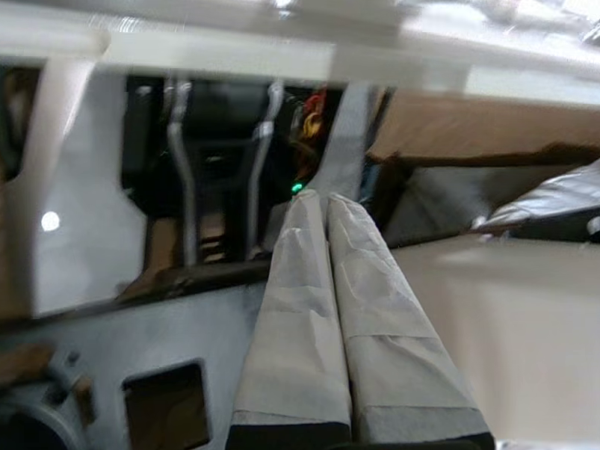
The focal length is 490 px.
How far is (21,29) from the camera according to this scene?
171 millimetres

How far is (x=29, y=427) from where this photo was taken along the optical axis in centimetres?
23.7

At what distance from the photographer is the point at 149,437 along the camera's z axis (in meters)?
0.297

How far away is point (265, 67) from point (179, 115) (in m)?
0.447

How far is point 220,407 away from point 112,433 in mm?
71

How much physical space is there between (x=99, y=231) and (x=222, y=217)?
190mm

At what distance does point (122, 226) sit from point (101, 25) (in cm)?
53.1

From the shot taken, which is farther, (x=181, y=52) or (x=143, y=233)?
(x=143, y=233)

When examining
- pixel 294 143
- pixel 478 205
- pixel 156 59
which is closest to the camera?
pixel 156 59

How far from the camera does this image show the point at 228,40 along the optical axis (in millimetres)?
214

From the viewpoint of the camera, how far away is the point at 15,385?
0.244m

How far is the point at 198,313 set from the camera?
0.308 m

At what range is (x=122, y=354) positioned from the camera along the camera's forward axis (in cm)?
28.5

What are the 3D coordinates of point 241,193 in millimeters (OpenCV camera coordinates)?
(-90, -49, 759)

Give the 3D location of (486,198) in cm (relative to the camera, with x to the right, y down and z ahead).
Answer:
(43.8, -6.1, 115.6)

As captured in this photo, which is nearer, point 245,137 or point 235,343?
point 235,343

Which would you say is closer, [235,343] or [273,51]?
[273,51]

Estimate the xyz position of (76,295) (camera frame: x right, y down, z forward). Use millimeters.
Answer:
(-320, 102, 682)

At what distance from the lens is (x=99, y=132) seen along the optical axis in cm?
58.8

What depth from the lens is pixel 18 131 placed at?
566mm

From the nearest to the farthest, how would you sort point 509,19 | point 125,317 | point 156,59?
point 156,59, point 125,317, point 509,19

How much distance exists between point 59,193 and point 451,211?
85.6cm

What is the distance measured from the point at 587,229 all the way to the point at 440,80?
1.240 ft
